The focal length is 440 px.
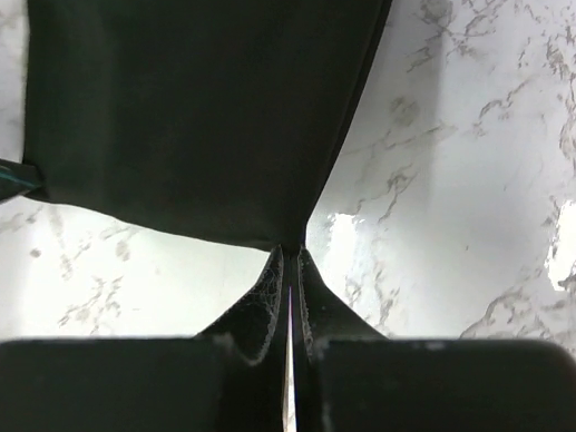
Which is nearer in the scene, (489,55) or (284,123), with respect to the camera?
(489,55)

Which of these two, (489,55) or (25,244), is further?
(25,244)

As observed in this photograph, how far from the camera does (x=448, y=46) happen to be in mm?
172

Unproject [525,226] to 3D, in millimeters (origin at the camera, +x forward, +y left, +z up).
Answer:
(169, -94, -4)

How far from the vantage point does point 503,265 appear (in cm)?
17.6

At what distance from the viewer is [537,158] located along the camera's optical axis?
16.4cm

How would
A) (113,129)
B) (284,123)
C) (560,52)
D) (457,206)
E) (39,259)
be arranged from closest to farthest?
1. (560,52)
2. (457,206)
3. (284,123)
4. (113,129)
5. (39,259)

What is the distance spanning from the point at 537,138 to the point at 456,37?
5.1cm

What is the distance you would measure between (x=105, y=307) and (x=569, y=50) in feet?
0.966

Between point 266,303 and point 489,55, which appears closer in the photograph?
point 266,303

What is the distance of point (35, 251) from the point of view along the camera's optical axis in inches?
12.82

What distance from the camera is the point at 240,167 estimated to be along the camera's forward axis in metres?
0.218

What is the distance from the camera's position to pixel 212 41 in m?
0.212

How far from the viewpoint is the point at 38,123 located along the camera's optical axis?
0.948 ft

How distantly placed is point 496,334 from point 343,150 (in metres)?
0.102

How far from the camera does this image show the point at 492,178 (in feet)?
0.565

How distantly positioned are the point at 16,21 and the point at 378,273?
0.297 metres

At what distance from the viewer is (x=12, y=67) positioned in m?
0.307

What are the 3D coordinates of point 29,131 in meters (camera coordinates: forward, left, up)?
(0.296, 0.176, 0.057)

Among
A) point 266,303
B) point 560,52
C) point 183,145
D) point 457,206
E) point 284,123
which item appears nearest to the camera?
point 266,303

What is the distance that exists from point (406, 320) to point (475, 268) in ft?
0.129

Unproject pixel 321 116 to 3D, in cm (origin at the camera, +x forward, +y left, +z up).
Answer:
(19.5, -1.5, 4.5)

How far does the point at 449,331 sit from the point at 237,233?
112mm
